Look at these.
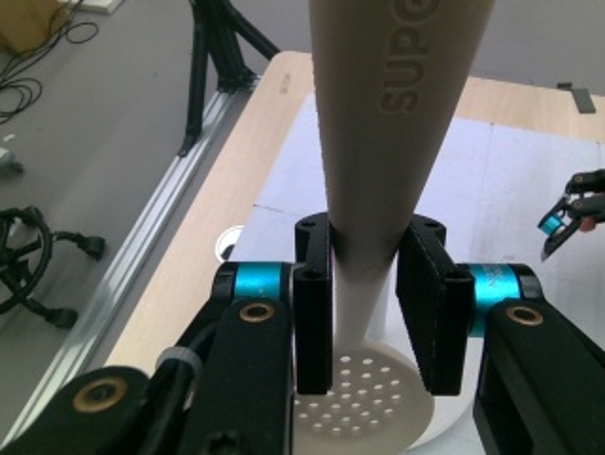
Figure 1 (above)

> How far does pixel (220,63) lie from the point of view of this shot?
Approximately 4.6 ft.
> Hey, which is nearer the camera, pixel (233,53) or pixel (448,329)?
Pixel (448,329) is nearer the lens.
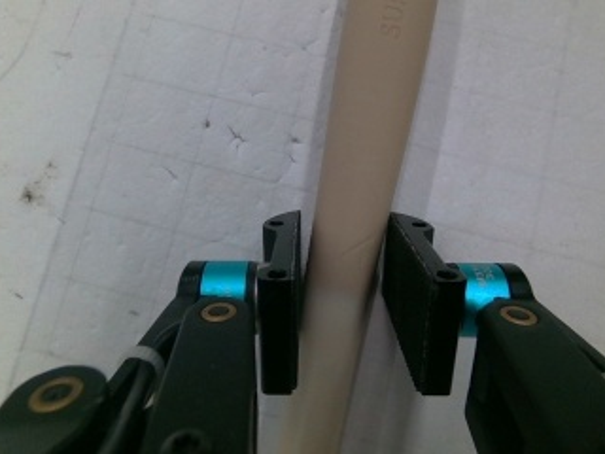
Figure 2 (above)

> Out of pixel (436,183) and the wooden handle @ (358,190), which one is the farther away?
Probably pixel (436,183).
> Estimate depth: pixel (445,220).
Around 0.4 ft.
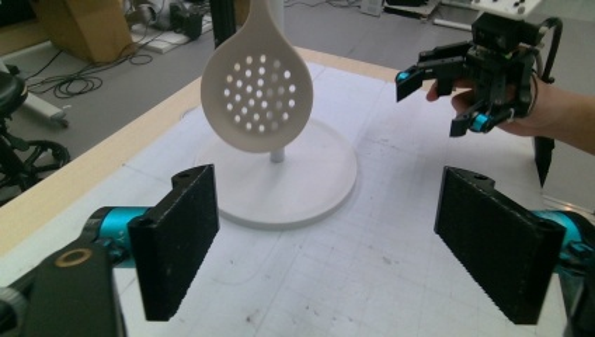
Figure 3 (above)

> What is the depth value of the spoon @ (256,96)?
The spoon @ (256,96) sits about 0.9 ft away.
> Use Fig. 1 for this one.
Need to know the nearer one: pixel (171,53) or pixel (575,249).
That would be pixel (575,249).
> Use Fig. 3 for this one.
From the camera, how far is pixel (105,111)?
It's roughly 5.0 ft from the lens.
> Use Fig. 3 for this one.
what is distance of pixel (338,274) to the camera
Roughly 1.0 ft.
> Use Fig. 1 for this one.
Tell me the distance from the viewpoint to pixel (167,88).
It's about 5.1 ft away.
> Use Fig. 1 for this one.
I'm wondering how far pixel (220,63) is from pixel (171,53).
I'd say 1.2 ft.
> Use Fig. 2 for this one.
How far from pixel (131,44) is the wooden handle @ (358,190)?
roughly 0.3 ft
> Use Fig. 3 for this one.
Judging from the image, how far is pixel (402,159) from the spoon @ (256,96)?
I get 0.8 ft.
